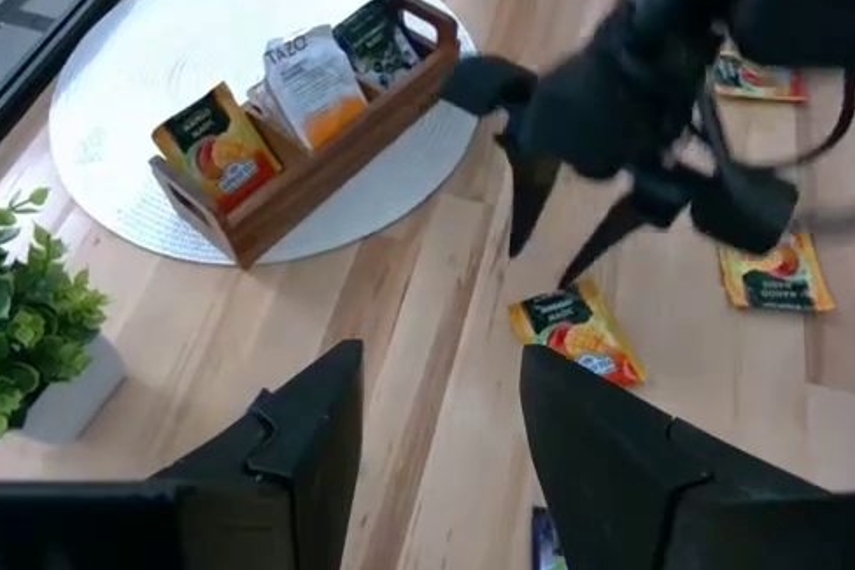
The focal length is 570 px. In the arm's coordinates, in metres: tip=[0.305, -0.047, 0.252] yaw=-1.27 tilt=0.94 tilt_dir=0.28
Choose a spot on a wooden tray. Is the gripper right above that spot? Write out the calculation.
Wooden tray: at (244, 232)
Going straight down, the gripper lands at: (410, 554)
Error right in the picture ≈ -0.112 m
Error up in the picture ≈ 0.191 m
Picture right, in the arm's axes = (cos(yaw), sin(yaw)) = (cos(-1.27), sin(-1.27)) = (0.296, -0.955)
Picture up, in the arm's axes = (-sin(yaw), cos(yaw)) = (0.955, 0.296)
Move = error right × picture right + error up × picture up = -0.112 × (0.296, -0.955) + 0.191 × (0.955, 0.296) = (0.149, 0.163) m
New position = tip + move = (0.305, -0.047) + (0.149, 0.163) = (0.454, 0.116) m
Distance to move = √(0.149² + 0.163²) = 0.221 m
Lined up (within 0.02 m)? 0.221 ≥ 0.02, so no
